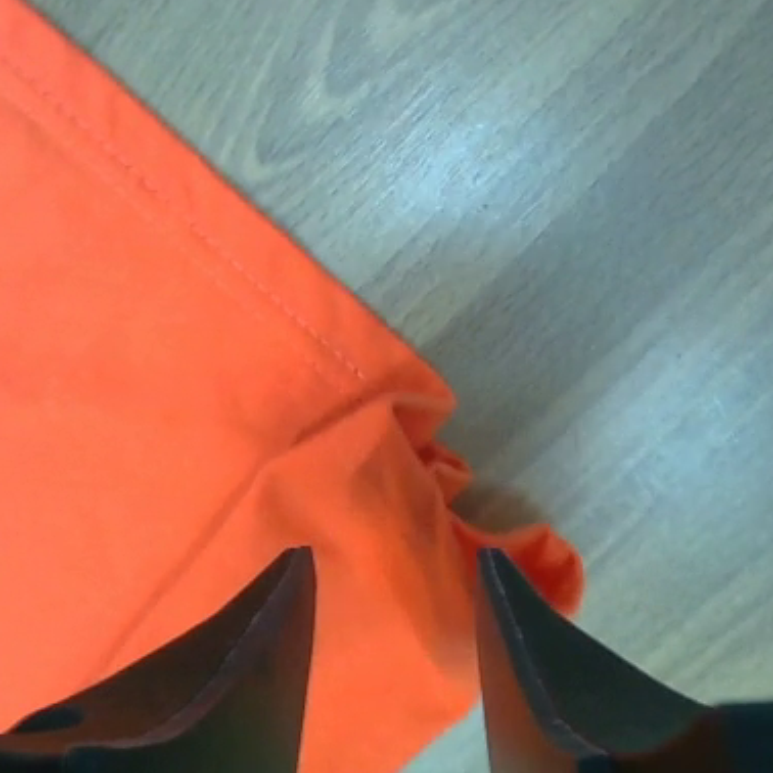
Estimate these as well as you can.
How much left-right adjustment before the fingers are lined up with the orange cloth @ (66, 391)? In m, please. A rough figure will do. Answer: Left: 0.08 meters
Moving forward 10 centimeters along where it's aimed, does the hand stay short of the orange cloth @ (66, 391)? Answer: Nope
